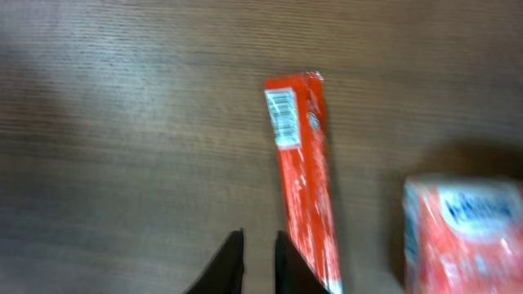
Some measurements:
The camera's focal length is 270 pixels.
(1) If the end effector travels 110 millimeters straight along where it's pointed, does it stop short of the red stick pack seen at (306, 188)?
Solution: no
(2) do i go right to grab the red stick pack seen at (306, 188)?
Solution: yes
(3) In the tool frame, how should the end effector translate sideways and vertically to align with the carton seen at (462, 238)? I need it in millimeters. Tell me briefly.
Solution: Shift 98 millimeters right and 22 millimeters down.
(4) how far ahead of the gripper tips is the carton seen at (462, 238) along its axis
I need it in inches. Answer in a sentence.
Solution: To be level with the carton seen at (462, 238), the gripper must still advance 1.0 inches.
